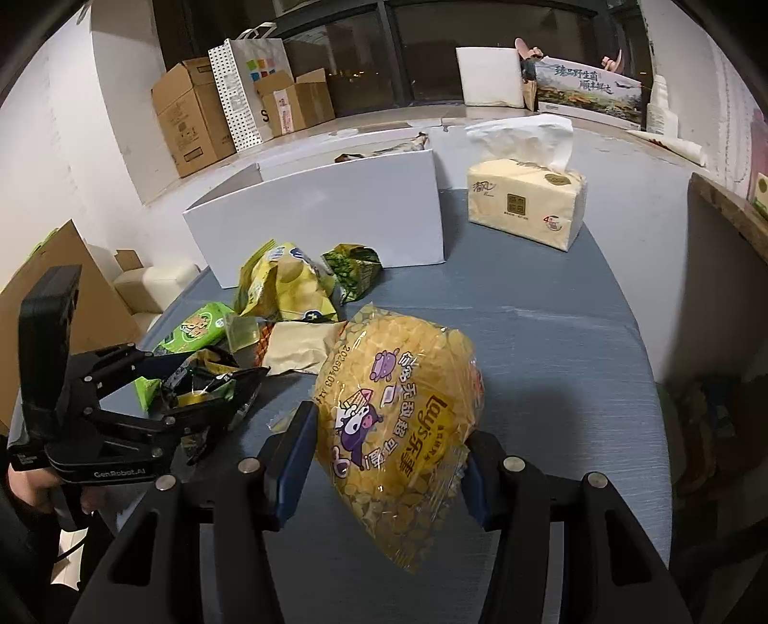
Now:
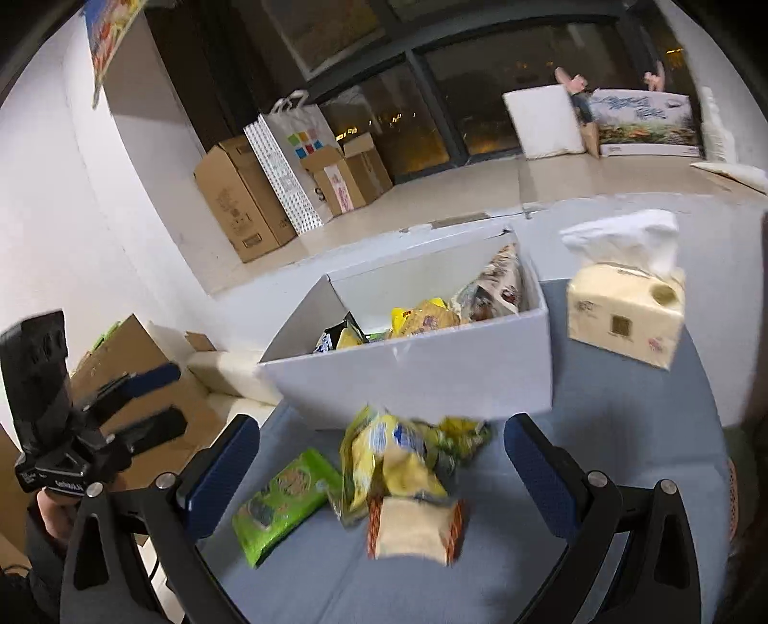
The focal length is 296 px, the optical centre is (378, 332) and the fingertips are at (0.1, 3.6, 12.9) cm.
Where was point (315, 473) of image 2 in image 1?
[216, 315]
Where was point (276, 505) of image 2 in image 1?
[177, 348]
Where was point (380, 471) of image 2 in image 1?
[273, 284]
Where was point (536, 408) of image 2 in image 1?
[430, 259]
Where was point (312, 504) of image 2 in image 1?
[210, 340]
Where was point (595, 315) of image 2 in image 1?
[492, 194]
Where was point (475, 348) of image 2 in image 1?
[369, 181]
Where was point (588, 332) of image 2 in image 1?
[486, 212]
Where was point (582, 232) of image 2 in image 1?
[484, 127]
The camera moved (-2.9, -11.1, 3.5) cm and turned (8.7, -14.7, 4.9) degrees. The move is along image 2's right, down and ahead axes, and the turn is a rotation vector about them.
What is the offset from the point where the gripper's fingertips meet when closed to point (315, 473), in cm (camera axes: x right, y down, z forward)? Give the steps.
Same point in image 1: (216, 315)
Lens distortion: too large to triangulate
Estimated depth ≈ 28.6 cm
Right of the camera ≈ -6.7 cm
Down from the camera ≈ 15.1 cm
From the fingertips = (right, down, depth) − fingertips = (-6.7, 15.1, 28.6) − (0.1, 3.6, 12.9) = (-6.8, 11.5, 15.7) cm
Between the fingers? no
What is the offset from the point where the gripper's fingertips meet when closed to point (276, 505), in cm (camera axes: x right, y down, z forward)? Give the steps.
Same point in image 1: (177, 348)
Lens distortion: too large to triangulate
Estimated depth ≈ 26.7 cm
Right of the camera ≈ -11.0 cm
Down from the camera ≈ 18.7 cm
From the fingertips = (right, down, depth) − fingertips = (-11.0, 18.7, 26.7) − (0.1, 3.6, 12.9) = (-11.1, 15.1, 13.8) cm
Between the fingers? no
